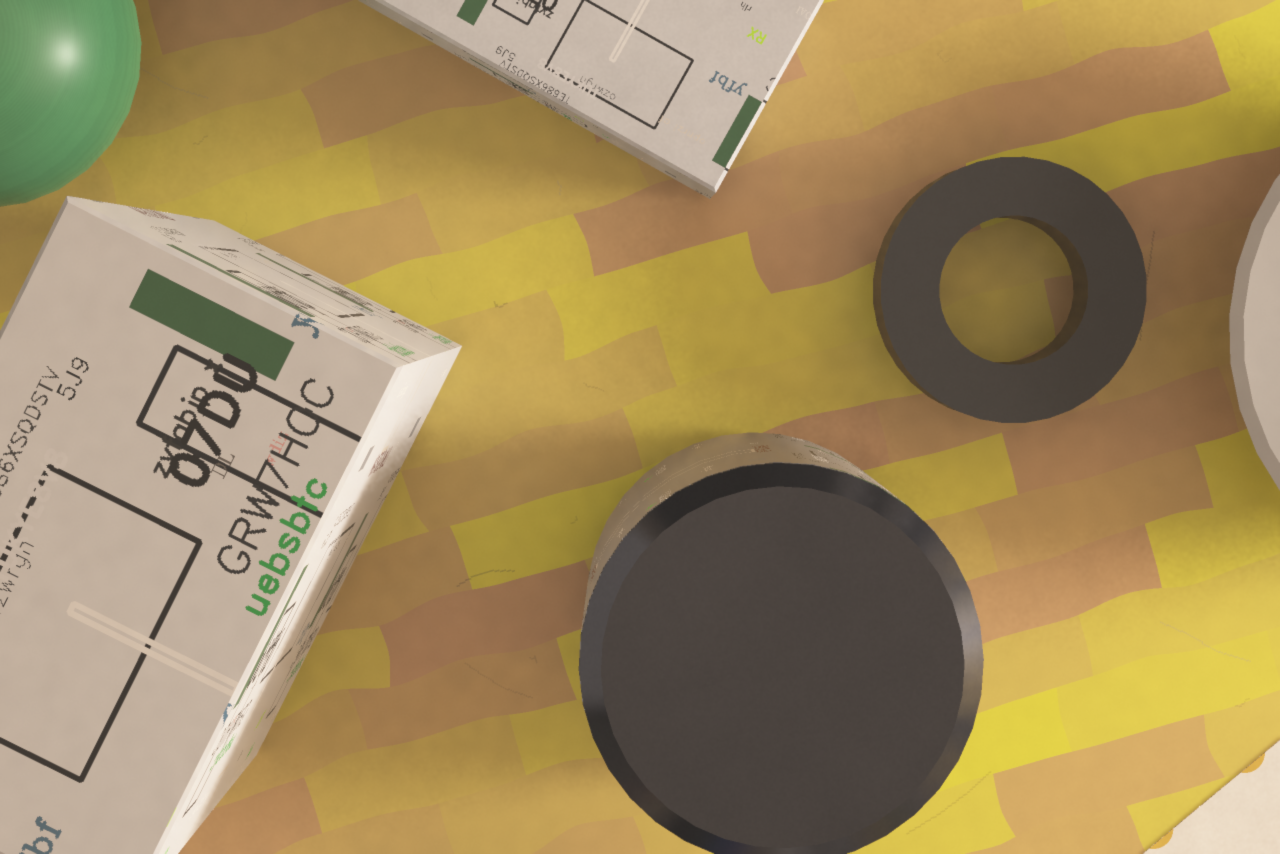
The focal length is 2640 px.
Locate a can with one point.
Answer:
(776, 650)

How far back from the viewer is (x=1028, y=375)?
566 millimetres

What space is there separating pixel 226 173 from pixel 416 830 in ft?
0.499

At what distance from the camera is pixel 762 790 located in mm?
479

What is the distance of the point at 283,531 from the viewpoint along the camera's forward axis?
43.1cm

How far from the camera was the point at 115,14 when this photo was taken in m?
0.536

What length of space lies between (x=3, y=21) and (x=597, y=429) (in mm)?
156

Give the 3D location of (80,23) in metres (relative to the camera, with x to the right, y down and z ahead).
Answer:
(-0.112, -0.081, 0.526)

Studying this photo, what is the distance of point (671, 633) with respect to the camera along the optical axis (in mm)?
477

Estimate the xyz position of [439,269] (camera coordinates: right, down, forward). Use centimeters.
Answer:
(-4.4, -3.5, 58.3)

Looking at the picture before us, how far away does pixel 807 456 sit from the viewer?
19.93 inches

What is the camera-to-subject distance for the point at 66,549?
43.1 cm

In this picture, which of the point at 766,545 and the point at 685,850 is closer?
the point at 766,545

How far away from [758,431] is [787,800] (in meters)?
0.126

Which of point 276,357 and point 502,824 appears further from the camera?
point 502,824

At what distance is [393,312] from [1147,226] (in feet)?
0.550

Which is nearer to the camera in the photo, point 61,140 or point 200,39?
point 61,140

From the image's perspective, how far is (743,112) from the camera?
54.2 cm
